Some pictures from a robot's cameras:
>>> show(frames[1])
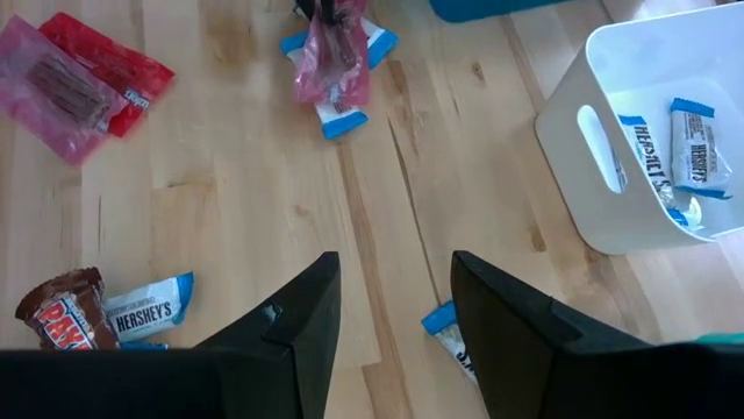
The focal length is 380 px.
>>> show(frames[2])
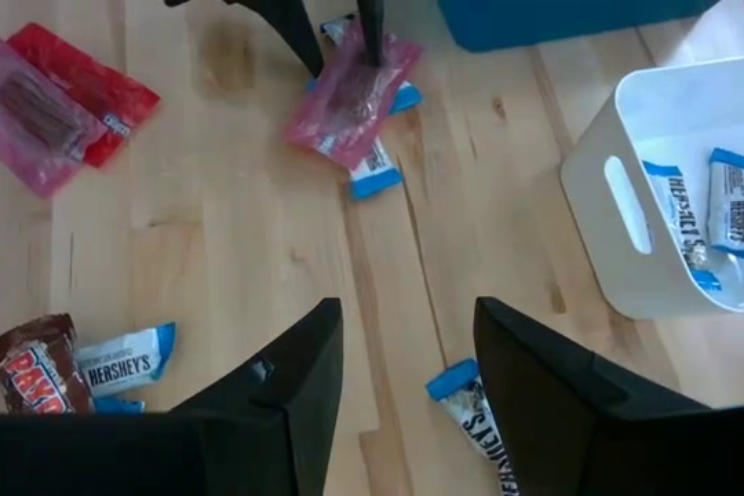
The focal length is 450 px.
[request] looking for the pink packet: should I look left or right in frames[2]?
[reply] left
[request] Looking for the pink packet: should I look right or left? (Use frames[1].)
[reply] left
